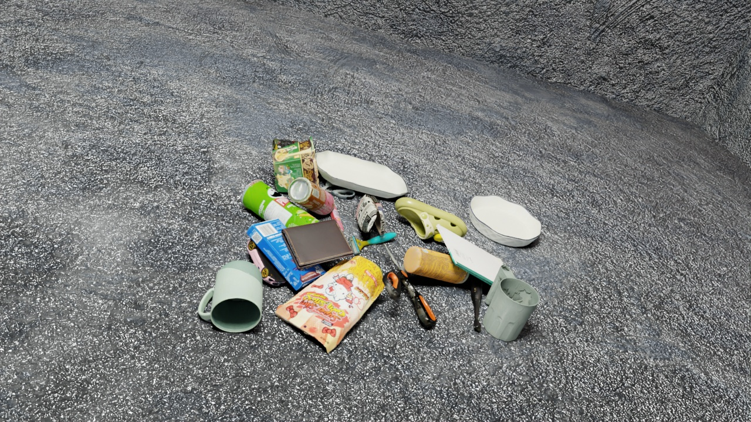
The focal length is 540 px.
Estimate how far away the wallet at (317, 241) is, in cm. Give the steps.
Edge pixels: (289, 250), (343, 234)
Actual span ≈ 11.3 cm
Span in the image = √((343 − 289)² + (250 − 234)²) = 56 px
Depth = focal length × actual span ÷ span in the image = 540 × 11.3 ÷ 56 = 109.0 cm
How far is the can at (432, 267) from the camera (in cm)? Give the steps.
Edge pixels: (403, 258), (469, 274)
Actual span ≈ 14.6 cm
Span in the image = √((469 − 403)² + (274 − 258)²) = 68 px
Depth = focal length × actual span ÷ span in the image = 540 × 14.6 ÷ 68 = 115.9 cm
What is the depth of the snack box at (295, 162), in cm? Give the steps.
Edge pixels: (285, 139), (285, 192)
Actual span ≈ 13.1 cm
Span in the image = 192 − 139 = 53 px
Depth = focal length × actual span ÷ span in the image = 540 × 13.1 ÷ 53 = 133.5 cm
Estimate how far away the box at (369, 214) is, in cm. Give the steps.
Edge pixels: (368, 194), (368, 233)
Actual span ≈ 9.1 cm
Span in the image = 233 − 194 = 39 px
Depth = focal length × actual span ÷ span in the image = 540 × 9.1 ÷ 39 = 126.0 cm
